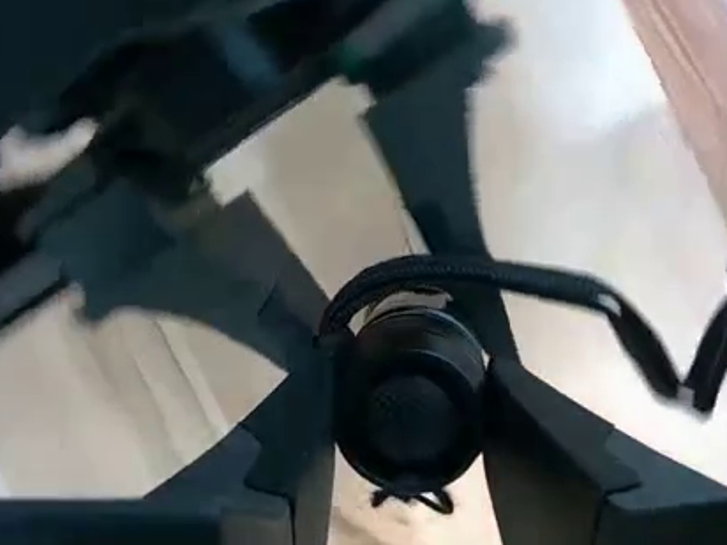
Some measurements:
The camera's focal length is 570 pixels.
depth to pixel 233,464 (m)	0.06
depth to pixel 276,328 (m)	0.13
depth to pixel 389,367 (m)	0.09
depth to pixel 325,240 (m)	0.21
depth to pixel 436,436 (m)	0.09
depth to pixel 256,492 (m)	0.06
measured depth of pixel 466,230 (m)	0.13
